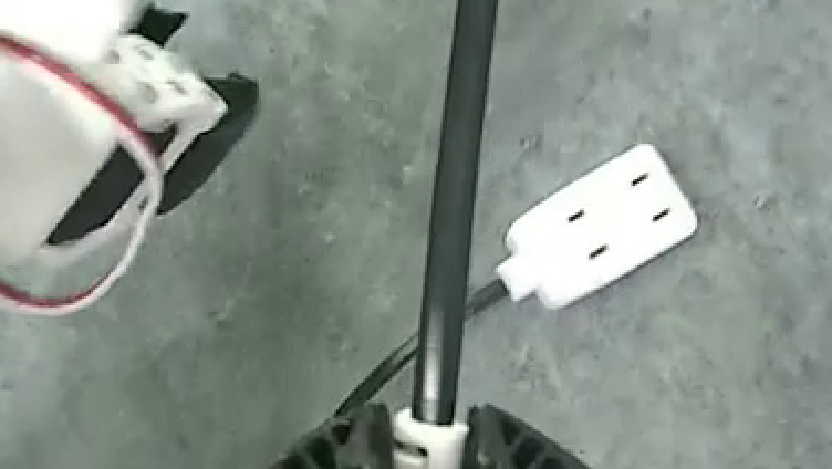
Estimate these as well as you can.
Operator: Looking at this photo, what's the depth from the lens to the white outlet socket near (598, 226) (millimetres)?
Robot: About 282 millimetres
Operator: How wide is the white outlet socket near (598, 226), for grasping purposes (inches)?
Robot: About 1.2 inches
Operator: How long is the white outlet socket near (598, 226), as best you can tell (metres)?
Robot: About 0.057 metres
